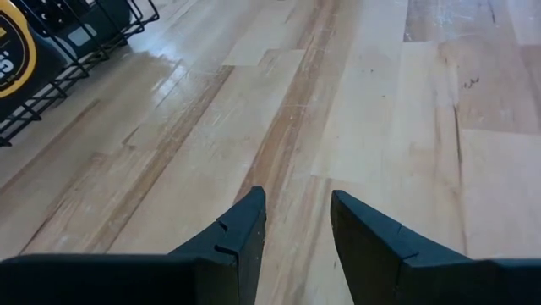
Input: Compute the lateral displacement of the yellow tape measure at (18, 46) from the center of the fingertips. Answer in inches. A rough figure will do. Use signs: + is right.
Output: -7
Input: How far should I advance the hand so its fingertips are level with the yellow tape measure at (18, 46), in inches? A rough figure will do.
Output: 4
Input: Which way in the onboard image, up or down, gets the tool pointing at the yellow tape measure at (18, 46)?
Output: up
